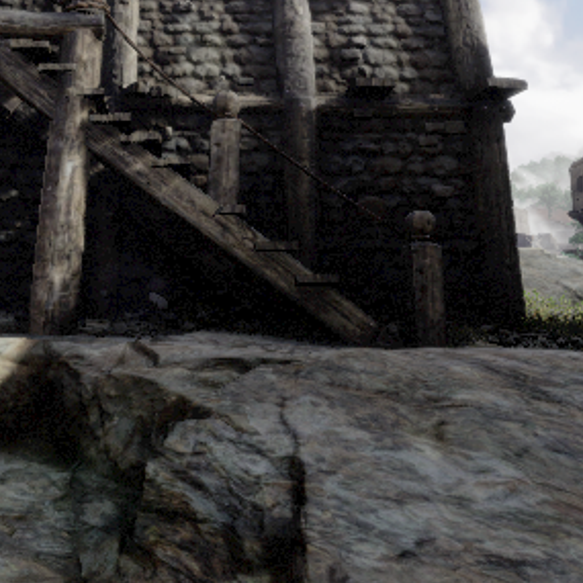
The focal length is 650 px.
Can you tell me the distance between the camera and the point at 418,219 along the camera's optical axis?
649cm

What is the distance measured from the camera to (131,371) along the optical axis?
428 cm

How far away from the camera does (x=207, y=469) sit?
3644 mm

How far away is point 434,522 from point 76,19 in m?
5.27

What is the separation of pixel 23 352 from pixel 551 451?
127 inches

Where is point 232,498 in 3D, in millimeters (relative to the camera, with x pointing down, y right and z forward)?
(985, -325, 3511)

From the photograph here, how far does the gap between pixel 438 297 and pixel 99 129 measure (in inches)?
139

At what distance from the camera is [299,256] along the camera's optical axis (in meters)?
8.30

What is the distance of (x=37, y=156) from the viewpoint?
7883 mm

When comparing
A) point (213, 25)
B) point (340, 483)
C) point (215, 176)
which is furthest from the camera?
point (213, 25)

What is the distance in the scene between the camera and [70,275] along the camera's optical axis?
5.79m

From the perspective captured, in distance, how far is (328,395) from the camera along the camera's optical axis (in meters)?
4.02

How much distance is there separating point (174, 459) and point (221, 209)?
111 inches

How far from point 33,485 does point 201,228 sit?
9.17ft

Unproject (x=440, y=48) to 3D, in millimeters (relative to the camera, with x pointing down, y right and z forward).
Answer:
(-3390, 2046, 9084)

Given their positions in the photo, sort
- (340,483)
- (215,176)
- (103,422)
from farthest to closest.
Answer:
(215,176)
(103,422)
(340,483)

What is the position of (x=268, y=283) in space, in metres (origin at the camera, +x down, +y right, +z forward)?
(-0.10, -0.23, 6.13)

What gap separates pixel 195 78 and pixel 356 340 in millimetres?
4272

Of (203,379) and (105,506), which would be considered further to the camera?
(203,379)

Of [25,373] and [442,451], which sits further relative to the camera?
[25,373]

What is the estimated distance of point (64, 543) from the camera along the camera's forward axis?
3.70 meters

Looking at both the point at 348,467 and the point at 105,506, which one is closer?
the point at 348,467

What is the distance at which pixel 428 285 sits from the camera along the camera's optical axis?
21.2 ft
